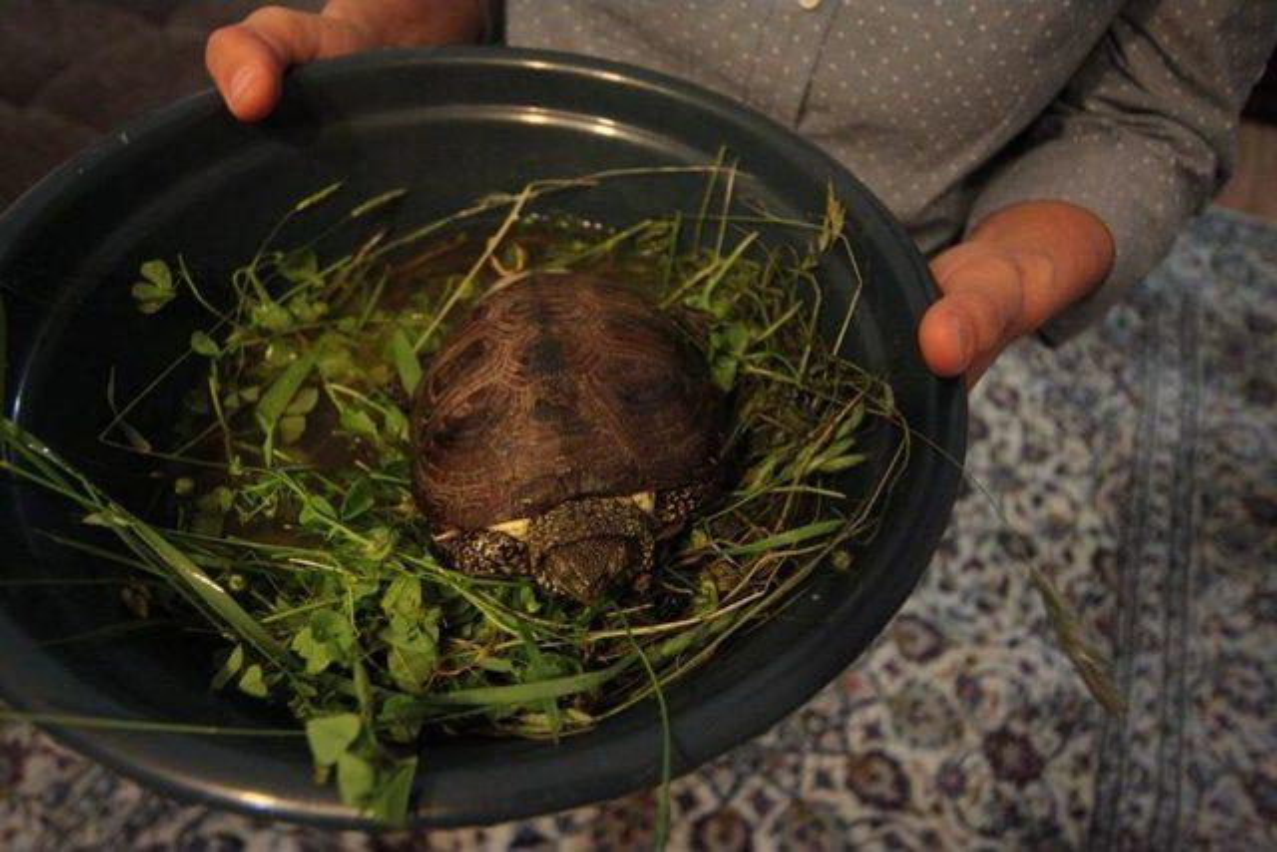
How wide do my fingers need to spread to hold the tortoise shell?
(A) 57 millimetres (B) 115 millimetres (C) 14 millimetres (D) 29 millimetres
(B)
